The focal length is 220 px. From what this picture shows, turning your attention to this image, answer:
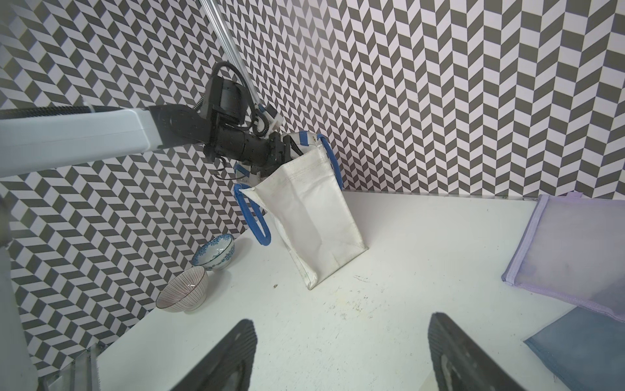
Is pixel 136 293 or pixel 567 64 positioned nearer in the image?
pixel 567 64

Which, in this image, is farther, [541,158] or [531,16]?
[541,158]

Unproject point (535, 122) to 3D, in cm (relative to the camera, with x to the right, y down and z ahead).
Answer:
(35.7, -13.3, 37.7)

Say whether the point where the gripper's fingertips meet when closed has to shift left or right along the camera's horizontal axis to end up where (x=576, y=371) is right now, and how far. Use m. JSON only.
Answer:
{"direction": "right", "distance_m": 0.257}

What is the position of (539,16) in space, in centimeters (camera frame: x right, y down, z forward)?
(30.4, -25.6, 31.6)

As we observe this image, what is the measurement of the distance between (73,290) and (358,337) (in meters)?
0.674

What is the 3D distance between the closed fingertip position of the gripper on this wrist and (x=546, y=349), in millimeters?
312

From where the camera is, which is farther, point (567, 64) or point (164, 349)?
point (164, 349)

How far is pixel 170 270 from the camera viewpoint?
659 millimetres

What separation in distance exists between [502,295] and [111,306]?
0.866m

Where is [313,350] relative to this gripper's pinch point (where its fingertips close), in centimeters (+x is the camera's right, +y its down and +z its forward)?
(-2.5, 16.4, 25.0)

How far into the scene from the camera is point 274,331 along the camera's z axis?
1.296 feet

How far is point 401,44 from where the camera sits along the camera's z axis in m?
0.436

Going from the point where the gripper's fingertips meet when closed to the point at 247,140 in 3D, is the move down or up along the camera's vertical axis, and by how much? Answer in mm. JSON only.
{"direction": "up", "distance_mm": 170}

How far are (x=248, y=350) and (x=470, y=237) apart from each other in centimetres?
45.9

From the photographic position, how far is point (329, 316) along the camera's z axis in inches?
15.15

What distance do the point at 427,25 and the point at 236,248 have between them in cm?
69.9

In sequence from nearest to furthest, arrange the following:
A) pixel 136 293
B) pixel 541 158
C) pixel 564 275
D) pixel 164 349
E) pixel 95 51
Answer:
pixel 564 275 < pixel 541 158 < pixel 164 349 < pixel 95 51 < pixel 136 293

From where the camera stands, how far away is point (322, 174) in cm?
40.0

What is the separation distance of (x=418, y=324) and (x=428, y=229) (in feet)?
0.693

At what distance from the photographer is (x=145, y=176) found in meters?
0.595

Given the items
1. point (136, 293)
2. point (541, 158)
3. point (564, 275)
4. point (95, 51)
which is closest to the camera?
point (564, 275)

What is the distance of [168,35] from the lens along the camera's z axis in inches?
23.60

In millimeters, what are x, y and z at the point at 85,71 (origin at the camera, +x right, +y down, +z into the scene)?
(-553, -280, 496)

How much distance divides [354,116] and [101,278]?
2.482 feet

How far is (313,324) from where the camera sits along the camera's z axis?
0.382 m

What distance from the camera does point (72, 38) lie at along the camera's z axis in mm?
479
